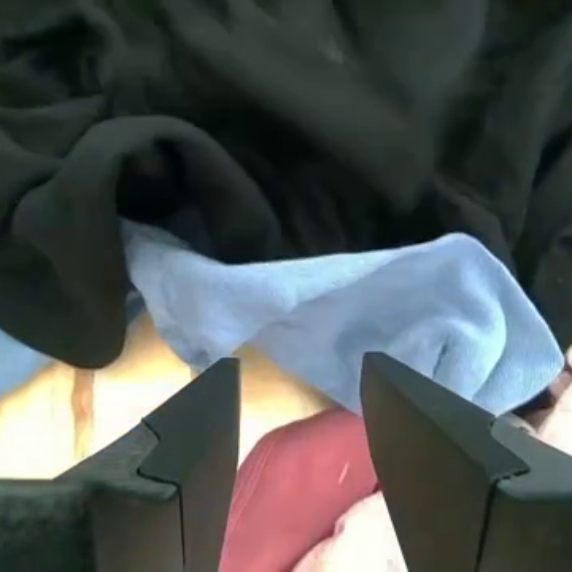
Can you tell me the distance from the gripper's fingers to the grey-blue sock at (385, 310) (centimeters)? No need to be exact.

9 cm

